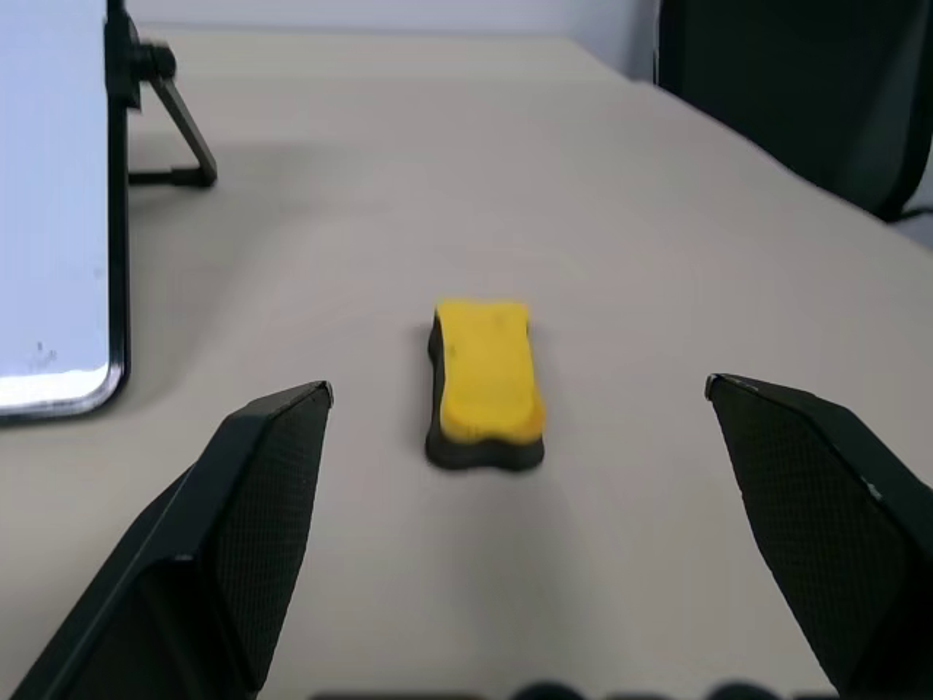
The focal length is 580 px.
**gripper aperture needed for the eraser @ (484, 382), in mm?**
Approximately 35 millimeters.

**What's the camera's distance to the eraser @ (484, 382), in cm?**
Somewhere near 19.4 centimeters.

